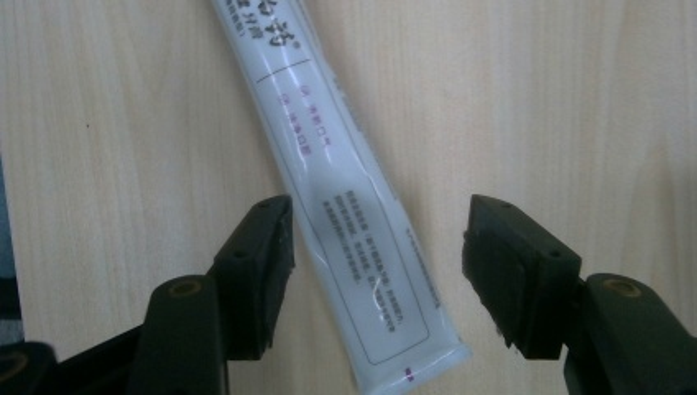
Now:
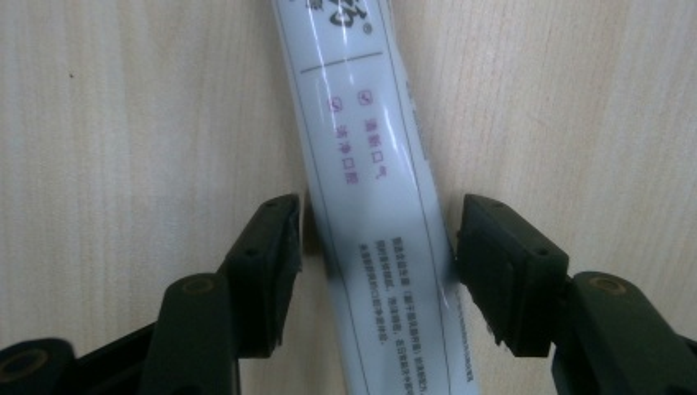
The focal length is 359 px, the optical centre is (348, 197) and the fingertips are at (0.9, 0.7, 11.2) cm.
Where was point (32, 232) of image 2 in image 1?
[64, 256]
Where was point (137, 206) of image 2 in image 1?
[148, 218]
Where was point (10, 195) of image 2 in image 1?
[45, 229]
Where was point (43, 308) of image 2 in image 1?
[79, 321]
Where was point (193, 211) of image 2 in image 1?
[193, 213]
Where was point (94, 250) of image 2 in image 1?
[117, 262]
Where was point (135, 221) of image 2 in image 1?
[148, 231]
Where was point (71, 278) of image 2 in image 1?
[100, 290]
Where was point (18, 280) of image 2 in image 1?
[57, 300]
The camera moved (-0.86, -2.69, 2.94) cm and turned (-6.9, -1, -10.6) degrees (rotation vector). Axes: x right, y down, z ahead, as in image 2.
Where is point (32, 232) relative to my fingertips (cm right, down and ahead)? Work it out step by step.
Match in image 1: (64, 256)
Lens distortion: small
With the camera's turn undone = (64, 256) rotated by (6.9, 1, 10.6) degrees = (73, 160)
Disparity in y = 160 - 232 = -72 px
Pixels from centre = 160 - 197 = -37 px
Depth = (focal length * move down - pixels from centre * move ahead) / disparity = (359 * (-2.69) - (-37) * 2.94) / (-72) = (-965.71 - (-108.78)) / (-72) = -856.93 / (-72) = 11.9 cm
Right of the camera = (x - centre x) * depth / focal length = (32 - 348) * 11.9 / 359 = -10.5 cm
Down from the camera = (y - centre y) * depth / focal length = (232 - 197) * 11.9 / 359 = 1.2 cm
Offset = (right, down, depth) - fingertips = (-10.5, 1.2, 11.9) - (0.9, 0.7, 11.2) = (-11.4, 0.5, 0.7) cm
Between the fingers? no
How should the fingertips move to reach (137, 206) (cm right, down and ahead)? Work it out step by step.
Match in image 1: (148, 218)
Lens distortion: small
With the camera's turn undone = (148, 218) rotated by (6.9, 1, 10.6) degrees = (158, 138)
Disparity in y = 138 - 206 = -68 px
Pixels from centre = 138 - 197 = -59 px
Depth = (focal length * move down - pixels from centre * move ahead) / disparity = (359 * (-2.69) - (-59) * 2.94) / (-68) = (-965.71 - (-173.46)) / (-68) = -792.25 / (-68) = 11.7 cm
Right of the camera = (x - centre x) * depth / focal length = (137 - 348) * 11.7 / 359 = -6.9 cm
Down from the camera = (y - centre y) * depth / focal length = (206 - 197) * 11.7 / 359 = 0.3 cm
Offset = (right, down, depth) - fingertips = (-6.9, 0.3, 11.7) - (0.9, 0.7, 11.2) = (-7.8, -0.4, 0.5) cm
Between the fingers? no
